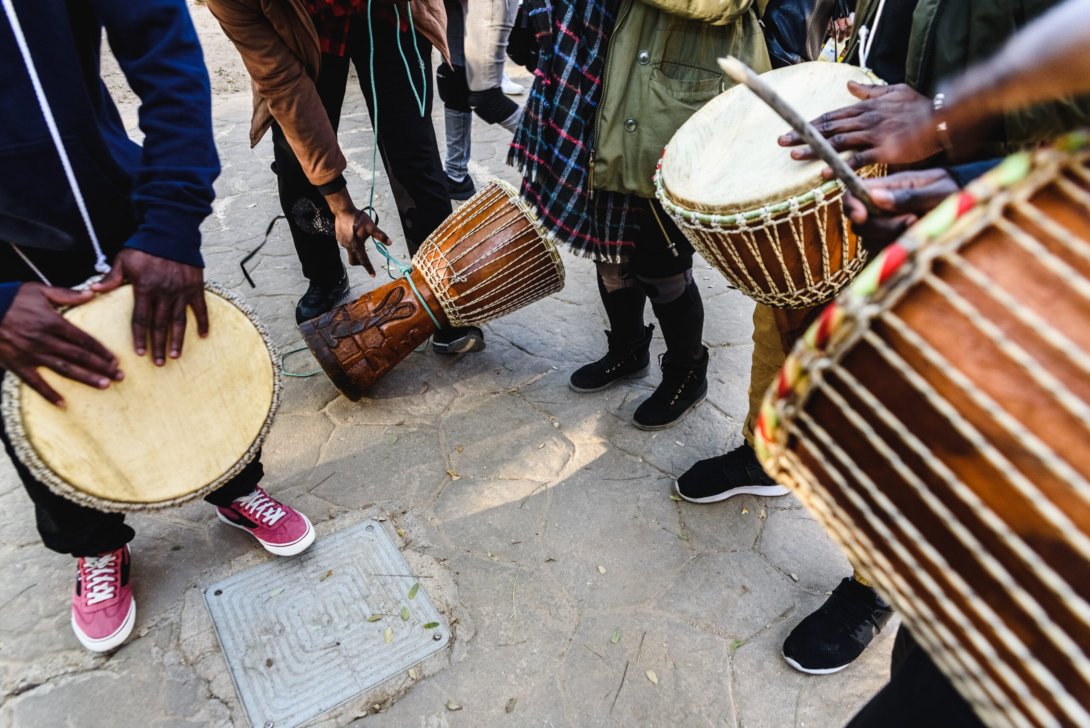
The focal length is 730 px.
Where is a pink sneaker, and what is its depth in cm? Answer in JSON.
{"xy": [104, 600], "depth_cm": 135.3}
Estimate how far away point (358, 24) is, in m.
1.703
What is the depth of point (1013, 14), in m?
0.990
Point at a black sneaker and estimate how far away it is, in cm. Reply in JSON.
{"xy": [727, 477], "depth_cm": 161.9}
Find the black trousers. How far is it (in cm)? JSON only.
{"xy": [392, 147], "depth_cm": 185.4}
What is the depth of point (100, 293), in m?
1.059
